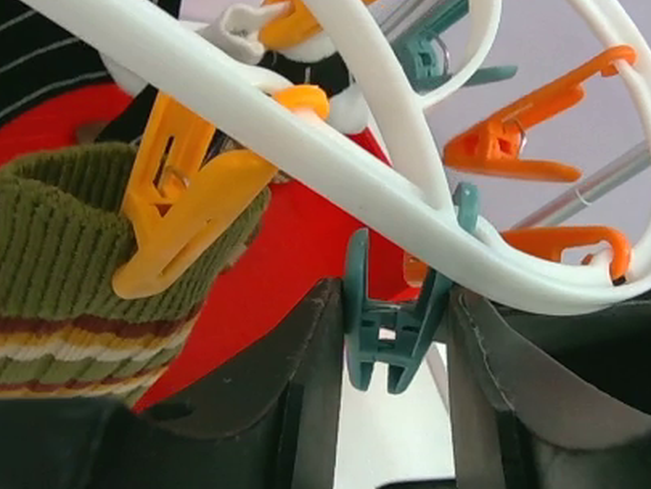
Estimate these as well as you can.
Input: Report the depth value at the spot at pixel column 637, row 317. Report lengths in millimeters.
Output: 185 millimeters
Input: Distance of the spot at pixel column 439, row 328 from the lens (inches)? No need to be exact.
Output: 6 inches
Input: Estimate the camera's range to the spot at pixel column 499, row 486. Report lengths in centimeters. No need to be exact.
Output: 7 centimeters
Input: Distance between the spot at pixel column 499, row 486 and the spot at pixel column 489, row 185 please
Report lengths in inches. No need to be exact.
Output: 34 inches
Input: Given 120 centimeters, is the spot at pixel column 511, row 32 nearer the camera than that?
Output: yes
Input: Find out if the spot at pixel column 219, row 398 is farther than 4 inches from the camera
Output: no
